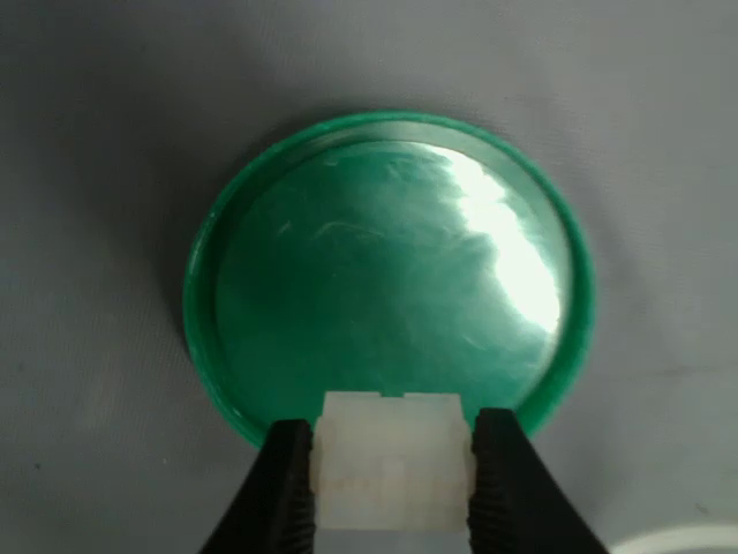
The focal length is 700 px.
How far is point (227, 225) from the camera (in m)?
0.14
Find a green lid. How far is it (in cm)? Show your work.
Pixel: (393, 254)
Edge pixels: (184, 285), (590, 263)
Apparent size = sqrt((590 - 184)**2 + (285 - 263)**2) = 407 px
True size ~ 8.5 cm
Depth = focal length * true size / apparent size = 700 * 8.5 / 407 = 14.6 cm
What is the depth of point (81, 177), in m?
0.14
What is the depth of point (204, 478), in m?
0.17
